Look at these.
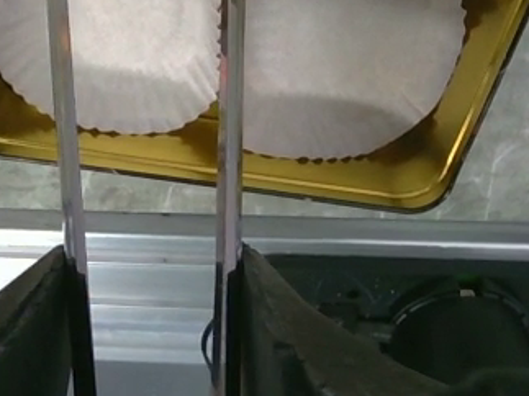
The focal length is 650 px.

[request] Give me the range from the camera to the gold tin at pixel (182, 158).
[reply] 23.4cm.
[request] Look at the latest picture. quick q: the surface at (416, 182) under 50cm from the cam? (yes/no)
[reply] Yes.
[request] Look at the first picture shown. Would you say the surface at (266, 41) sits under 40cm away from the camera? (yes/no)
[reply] Yes.
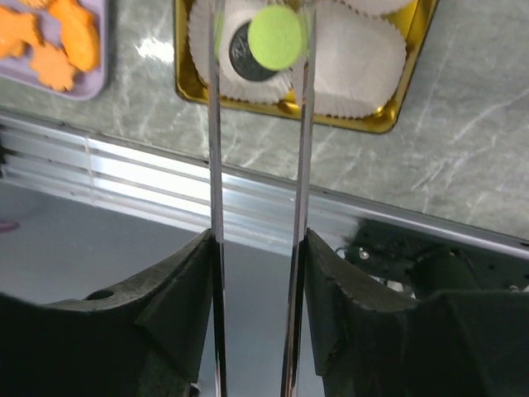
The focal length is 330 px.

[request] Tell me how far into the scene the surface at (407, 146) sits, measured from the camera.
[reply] 30.1cm.
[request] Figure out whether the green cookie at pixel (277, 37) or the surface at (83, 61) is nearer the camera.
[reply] The green cookie at pixel (277, 37).
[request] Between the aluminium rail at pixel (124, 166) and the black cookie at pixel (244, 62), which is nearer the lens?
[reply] The black cookie.
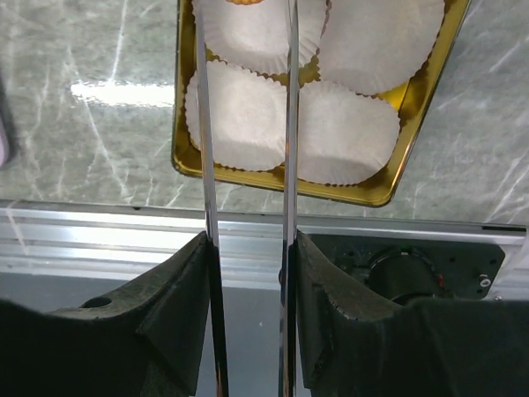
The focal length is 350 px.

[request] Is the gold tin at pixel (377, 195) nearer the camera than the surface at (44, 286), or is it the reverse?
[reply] The gold tin at pixel (377, 195).
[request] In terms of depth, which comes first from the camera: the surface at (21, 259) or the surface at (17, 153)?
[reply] The surface at (17, 153).
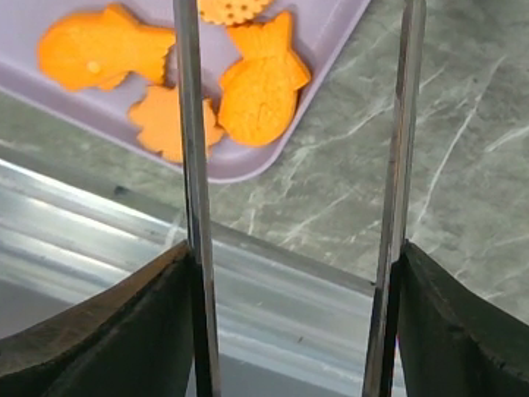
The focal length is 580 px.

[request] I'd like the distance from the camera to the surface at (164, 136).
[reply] 27.6cm.
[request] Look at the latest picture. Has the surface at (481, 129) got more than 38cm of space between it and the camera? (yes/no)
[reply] No.
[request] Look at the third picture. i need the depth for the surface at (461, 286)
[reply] 35.9cm.
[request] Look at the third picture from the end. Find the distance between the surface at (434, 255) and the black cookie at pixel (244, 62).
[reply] 26.7cm.
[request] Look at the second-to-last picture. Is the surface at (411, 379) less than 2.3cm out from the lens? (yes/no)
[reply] No.
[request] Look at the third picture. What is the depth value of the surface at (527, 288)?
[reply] 36.7cm.
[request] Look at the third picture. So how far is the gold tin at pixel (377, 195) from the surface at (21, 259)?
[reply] 39.1cm.
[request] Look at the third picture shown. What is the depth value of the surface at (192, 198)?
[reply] 33.8cm.
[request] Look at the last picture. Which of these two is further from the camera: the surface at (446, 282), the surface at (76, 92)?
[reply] The surface at (76, 92).
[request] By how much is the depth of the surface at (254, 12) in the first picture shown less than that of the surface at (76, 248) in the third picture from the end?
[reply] 19.9cm.
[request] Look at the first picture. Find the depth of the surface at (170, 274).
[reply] 31.5cm.
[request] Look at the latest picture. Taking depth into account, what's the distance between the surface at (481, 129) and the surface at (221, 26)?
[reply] 13.1cm.
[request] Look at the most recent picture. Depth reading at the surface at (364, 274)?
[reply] 33.2cm.
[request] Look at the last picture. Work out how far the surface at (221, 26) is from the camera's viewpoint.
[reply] 25.2cm.
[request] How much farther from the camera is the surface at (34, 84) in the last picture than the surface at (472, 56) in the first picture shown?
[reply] 5.7cm.
